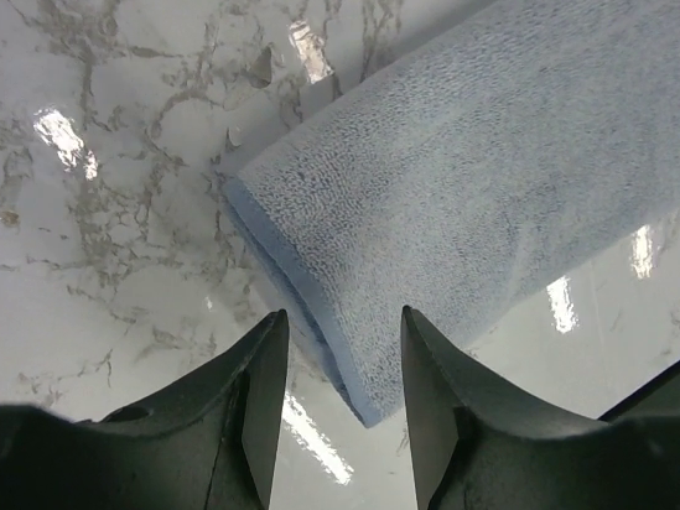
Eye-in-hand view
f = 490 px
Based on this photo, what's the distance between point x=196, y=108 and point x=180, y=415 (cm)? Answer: approx. 11.4 cm
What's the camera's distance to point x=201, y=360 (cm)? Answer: approx. 19.8 cm
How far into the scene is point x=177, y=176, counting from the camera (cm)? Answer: approx. 16.5 cm
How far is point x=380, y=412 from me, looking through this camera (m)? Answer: approx. 0.206 m
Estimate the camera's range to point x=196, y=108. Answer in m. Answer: approx. 0.158 m
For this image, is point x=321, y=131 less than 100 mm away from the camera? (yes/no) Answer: no
